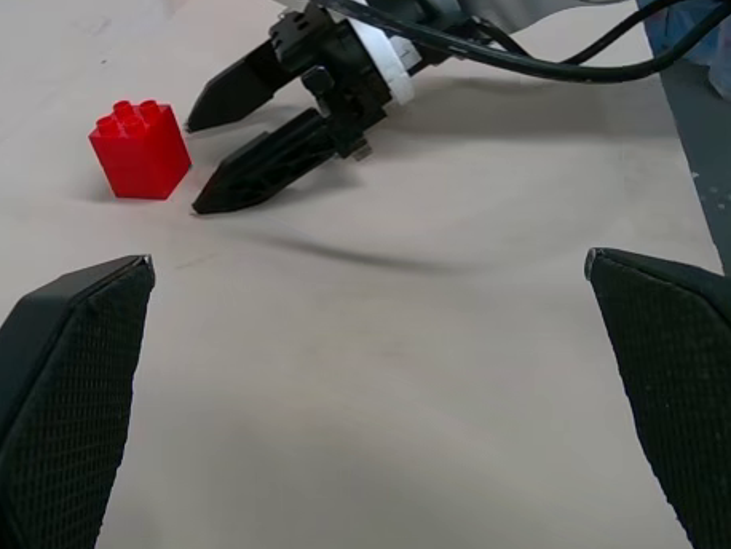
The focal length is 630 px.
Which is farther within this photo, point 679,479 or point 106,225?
point 106,225

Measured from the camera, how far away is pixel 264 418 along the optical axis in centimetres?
21.4

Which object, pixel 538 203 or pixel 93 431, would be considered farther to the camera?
pixel 538 203

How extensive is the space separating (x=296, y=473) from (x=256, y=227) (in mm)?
127

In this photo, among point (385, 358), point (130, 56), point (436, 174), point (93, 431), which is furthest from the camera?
point (130, 56)

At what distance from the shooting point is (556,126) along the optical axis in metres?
0.318

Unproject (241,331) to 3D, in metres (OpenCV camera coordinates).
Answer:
(-0.048, 0.022, 0.244)

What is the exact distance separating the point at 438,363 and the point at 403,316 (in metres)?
0.025

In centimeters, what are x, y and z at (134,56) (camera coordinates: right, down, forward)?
(-17.8, -16.9, 46.7)

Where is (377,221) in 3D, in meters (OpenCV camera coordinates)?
(0.005, -0.024, 0.281)

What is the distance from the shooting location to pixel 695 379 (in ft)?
0.257

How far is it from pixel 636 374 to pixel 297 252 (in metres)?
0.193

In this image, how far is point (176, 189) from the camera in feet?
1.053

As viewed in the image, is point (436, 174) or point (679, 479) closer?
point (679, 479)

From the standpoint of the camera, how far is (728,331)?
72mm

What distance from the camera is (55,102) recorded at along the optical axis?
1.399ft

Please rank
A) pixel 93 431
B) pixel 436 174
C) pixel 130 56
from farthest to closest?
pixel 130 56
pixel 436 174
pixel 93 431

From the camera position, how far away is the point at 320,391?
0.219 m

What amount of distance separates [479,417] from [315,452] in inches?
2.09

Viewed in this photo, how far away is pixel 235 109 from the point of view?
34.4 cm

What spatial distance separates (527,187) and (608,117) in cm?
7.1

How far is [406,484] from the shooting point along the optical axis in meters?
0.191

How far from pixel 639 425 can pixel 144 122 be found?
265 mm
